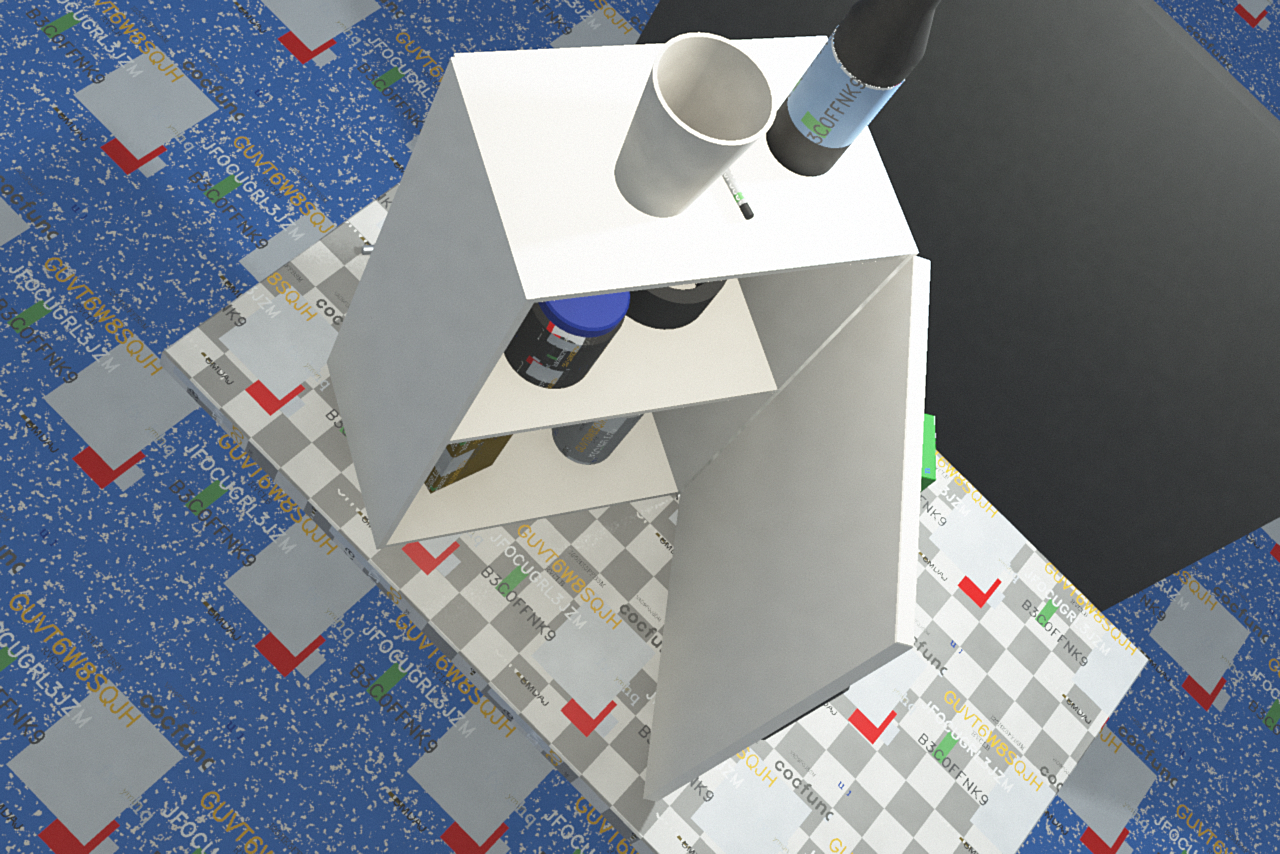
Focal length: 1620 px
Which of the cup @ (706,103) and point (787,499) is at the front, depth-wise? It looks like the cup @ (706,103) is nearer.
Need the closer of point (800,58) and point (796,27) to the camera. It looks like point (800,58) is nearer.
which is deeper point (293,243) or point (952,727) Point (293,243), I'd say.
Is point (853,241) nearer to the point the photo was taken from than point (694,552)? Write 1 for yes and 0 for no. 1
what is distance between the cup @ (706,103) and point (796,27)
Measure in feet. 2.5ft or so.
